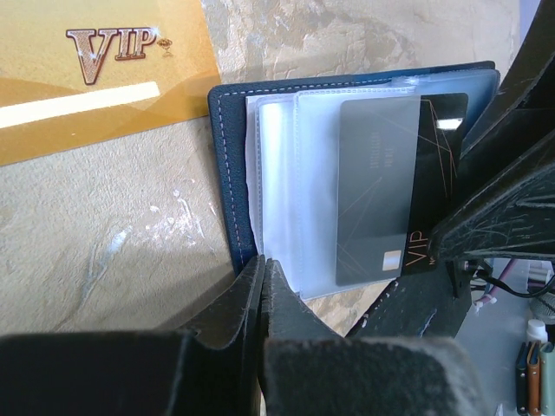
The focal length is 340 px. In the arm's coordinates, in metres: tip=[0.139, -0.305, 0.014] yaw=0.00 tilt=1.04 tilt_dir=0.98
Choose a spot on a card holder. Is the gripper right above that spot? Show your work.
Card holder: pixel (227, 172)
Where the gripper would land: (255, 264)
Gap right in the image ≈ -0.020 m
Gap up in the image ≈ 0.040 m
Image right, in the arm's axes = (cos(yaw), sin(yaw)) = (cos(0.00), sin(0.00)) = (1.000, 0.000)
Image up, in the arm's axes = (-sin(yaw), cos(yaw)) = (0.000, 1.000)
Move = gap right × image right + gap up × image up = -0.020 × (1.000, 0.000) + 0.040 × (0.000, 1.000) = (-0.020, 0.040) m
Goal = tip + move = (0.139, -0.305) + (-0.020, 0.040) = (0.119, -0.265) m
Distance to move = √((-0.020)² + 0.040²) = 0.045 m
Lined up (within 0.02 m)? 0.045 ≥ 0.02, so no
